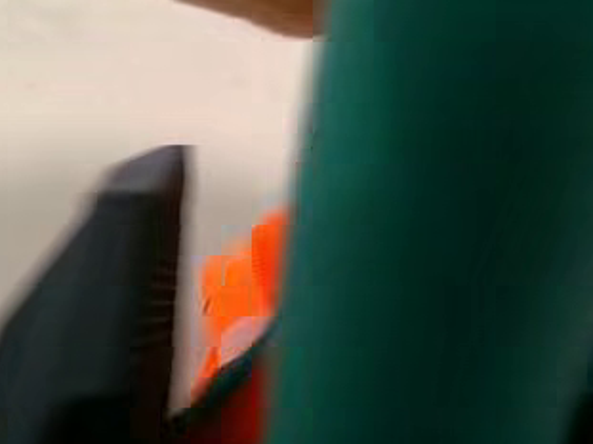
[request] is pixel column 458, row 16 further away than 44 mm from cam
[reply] yes
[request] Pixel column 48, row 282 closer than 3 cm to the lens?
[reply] no
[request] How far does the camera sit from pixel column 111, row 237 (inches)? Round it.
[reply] 3 in
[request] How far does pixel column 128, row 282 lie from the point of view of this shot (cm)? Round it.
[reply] 7 cm
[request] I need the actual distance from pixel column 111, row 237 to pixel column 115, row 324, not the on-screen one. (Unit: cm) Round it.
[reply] 1 cm
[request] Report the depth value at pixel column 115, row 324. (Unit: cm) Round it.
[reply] 7 cm
